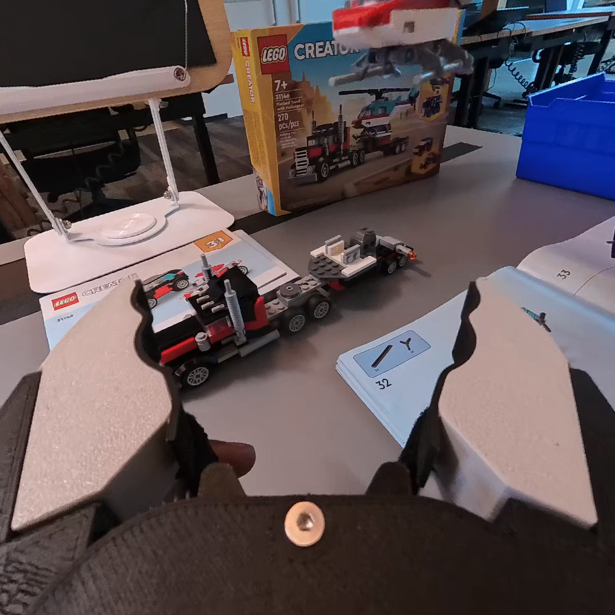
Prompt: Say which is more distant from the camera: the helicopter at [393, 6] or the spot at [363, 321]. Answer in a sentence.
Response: Given the helicopter at [393, 6] and the spot at [363, 321], the farther one from the lens is the spot at [363, 321].

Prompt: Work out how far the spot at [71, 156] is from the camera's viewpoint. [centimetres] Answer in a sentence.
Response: Relative to the camera, the spot at [71, 156] sits at a depth of 138.8 centimetres.

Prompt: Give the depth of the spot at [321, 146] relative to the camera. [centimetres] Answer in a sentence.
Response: The distance from the camera to the spot at [321, 146] is 39.5 centimetres.

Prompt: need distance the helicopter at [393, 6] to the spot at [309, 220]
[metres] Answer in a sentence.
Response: In the real scene, the helicopter at [393, 6] and the spot at [309, 220] are separated by 0.310 metres, point to point.

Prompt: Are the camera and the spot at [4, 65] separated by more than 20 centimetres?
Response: yep

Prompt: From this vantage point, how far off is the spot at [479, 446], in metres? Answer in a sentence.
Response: From the viewpoint of this photo, the spot at [479, 446] is 0.065 metres away.

